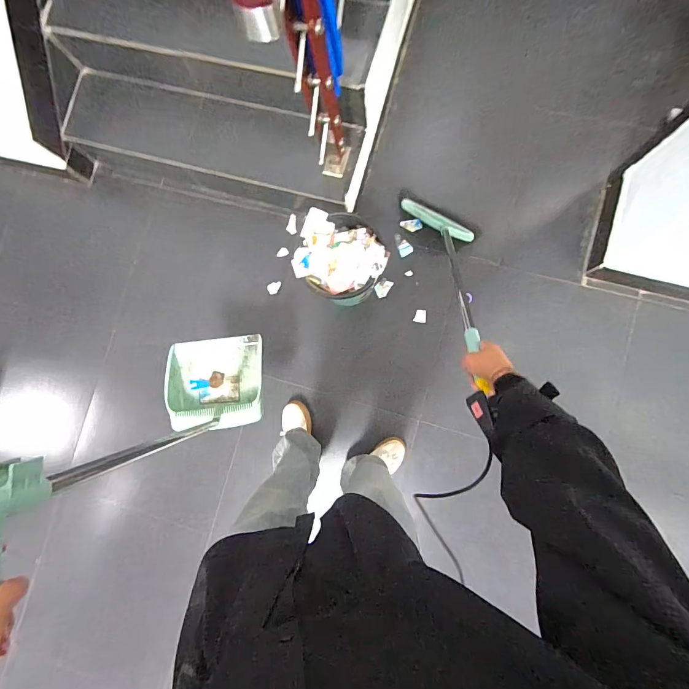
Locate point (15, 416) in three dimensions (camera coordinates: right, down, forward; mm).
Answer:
(-1368, 298, 1535)

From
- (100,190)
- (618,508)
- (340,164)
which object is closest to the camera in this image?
(618,508)

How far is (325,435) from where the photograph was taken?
51.85 inches

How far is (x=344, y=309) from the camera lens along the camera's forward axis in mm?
1321

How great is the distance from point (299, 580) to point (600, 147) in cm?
189.7

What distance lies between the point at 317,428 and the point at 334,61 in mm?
1071

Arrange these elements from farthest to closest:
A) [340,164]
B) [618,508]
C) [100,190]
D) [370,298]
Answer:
1. [100,190]
2. [370,298]
3. [340,164]
4. [618,508]

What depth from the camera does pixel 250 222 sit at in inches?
57.11

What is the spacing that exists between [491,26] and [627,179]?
83.5 cm

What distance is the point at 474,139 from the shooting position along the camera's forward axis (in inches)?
59.34

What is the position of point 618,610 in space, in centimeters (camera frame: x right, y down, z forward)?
(17.1, 16.6, 23.0)

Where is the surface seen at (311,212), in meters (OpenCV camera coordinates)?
(-0.098, -0.387, 1.084)

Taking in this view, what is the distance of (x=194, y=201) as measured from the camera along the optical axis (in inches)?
59.48

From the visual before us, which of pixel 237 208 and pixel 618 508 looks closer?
pixel 618 508

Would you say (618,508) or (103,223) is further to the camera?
(103,223)

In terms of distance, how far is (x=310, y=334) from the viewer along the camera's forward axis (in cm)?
133.0

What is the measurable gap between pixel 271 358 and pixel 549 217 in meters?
1.110

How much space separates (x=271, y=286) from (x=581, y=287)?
111.8 cm

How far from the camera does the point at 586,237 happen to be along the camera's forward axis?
1322mm

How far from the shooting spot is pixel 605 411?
4.305 feet

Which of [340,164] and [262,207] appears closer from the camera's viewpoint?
[340,164]

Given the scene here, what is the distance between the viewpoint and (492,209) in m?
1.448

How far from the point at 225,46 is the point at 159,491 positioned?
164.3 cm
